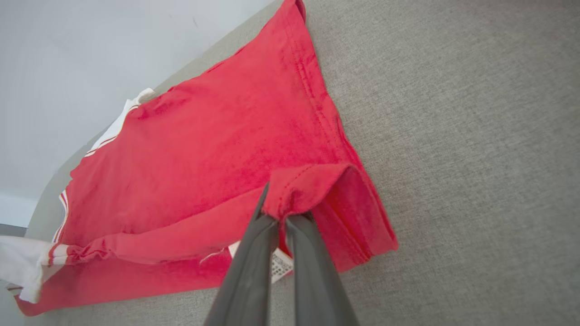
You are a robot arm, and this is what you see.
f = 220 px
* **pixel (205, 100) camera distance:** 24.4 cm
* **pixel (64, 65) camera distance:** 48.0 cm
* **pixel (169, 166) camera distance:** 23.0 cm
